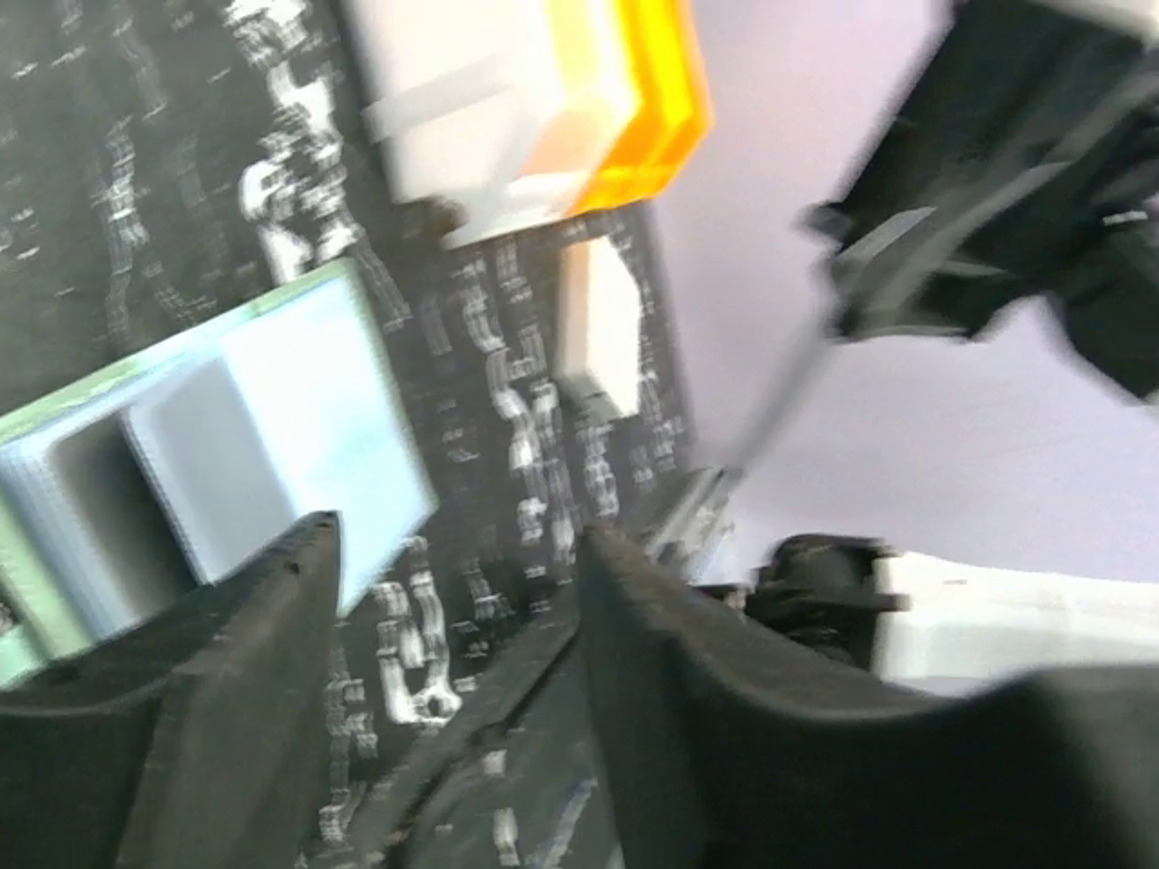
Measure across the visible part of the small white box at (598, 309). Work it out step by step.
Physical span ≈ 11.3 cm
Edge pixels: (598, 239), (598, 417)
Span in pixels = 417 - 239 = 178 px
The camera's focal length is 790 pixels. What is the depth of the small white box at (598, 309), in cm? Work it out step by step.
Distance = focal length · physical span / span in pixels = 790 · 11.3 / 178 = 50.2 cm
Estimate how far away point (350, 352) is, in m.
0.275
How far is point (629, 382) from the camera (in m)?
0.513
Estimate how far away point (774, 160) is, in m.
0.685
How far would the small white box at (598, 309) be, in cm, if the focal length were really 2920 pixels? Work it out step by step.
Distance = focal length · physical span / span in pixels = 2920 · 11.3 / 178 = 185.4 cm
